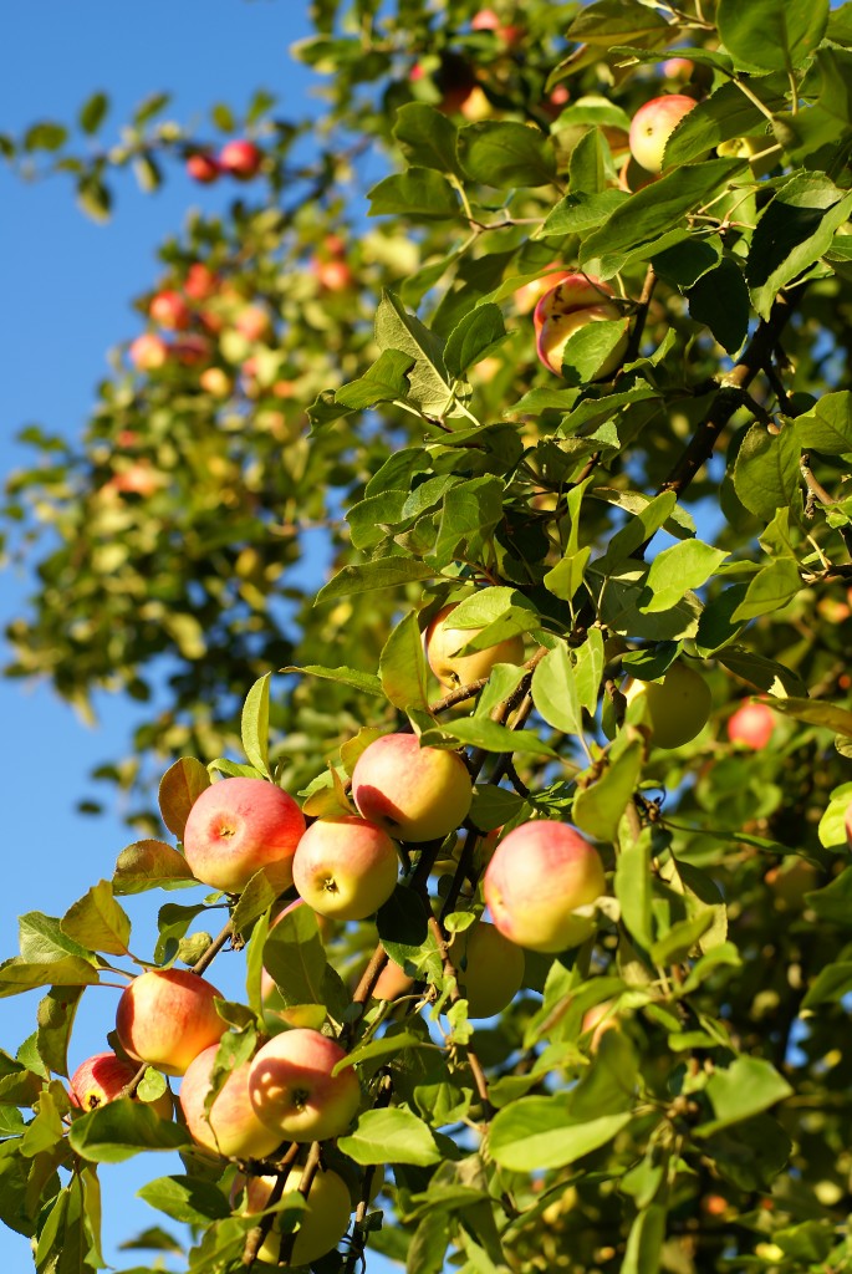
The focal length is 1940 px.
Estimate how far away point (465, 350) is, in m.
1.173
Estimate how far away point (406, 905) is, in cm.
106.0
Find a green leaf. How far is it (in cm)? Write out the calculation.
Location: (653, 214)
Opposite edges: (581, 266), (741, 159)
Span in the image = √((741 − 581)² + (266 − 159)²) = 192 px
Real span ≈ 10.7 cm
Depth = focal length × real span / span in the image = 1940 × 10.7 / 192 = 108.1 cm
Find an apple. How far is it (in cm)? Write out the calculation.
Location: (542, 886)
Opposite edges: (539, 951), (547, 819)
Span in the image = √((547 − 539)² + (951 − 819)²) = 132 px
Real span ≈ 6.3 cm
Depth = focal length × real span / span in the image = 1940 × 6.3 / 132 = 92.6 cm
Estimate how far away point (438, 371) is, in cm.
122.8
